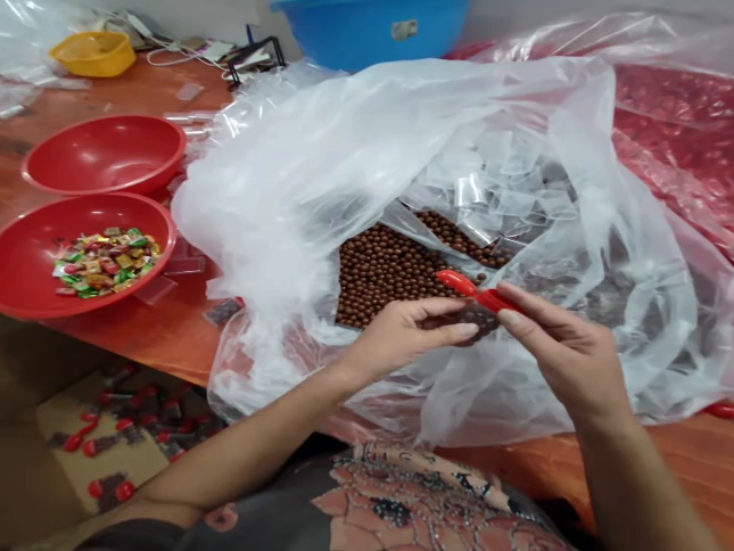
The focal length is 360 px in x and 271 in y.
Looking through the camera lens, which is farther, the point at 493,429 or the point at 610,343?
the point at 493,429

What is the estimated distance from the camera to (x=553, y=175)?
19.27 inches

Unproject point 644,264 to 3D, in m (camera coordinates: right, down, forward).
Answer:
(0.289, -0.015, 0.375)

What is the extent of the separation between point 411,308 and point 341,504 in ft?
0.573

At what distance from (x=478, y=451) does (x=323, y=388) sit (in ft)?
0.776

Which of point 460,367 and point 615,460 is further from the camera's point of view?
point 460,367

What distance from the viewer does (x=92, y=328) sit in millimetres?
502

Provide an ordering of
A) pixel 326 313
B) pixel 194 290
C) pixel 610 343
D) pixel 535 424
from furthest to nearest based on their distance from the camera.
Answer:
pixel 194 290, pixel 326 313, pixel 535 424, pixel 610 343

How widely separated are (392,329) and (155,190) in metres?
0.511

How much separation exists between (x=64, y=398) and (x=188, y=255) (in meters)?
0.624

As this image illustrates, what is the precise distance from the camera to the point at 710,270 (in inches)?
14.94

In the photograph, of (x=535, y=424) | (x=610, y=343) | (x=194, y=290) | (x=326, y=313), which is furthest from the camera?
(x=194, y=290)

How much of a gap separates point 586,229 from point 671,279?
0.343 feet

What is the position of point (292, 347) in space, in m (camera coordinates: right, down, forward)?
(-0.082, 0.105, 0.389)

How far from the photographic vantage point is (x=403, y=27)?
0.489 metres

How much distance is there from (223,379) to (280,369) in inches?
3.05

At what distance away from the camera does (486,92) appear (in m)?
0.379

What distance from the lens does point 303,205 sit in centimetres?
34.7

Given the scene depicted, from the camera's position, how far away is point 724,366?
0.347 m

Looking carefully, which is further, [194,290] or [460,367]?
[194,290]

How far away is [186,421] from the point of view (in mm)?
760

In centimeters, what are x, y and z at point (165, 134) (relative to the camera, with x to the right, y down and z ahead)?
(-34.4, -31.5, 60.9)

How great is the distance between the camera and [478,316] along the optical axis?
12.01 inches
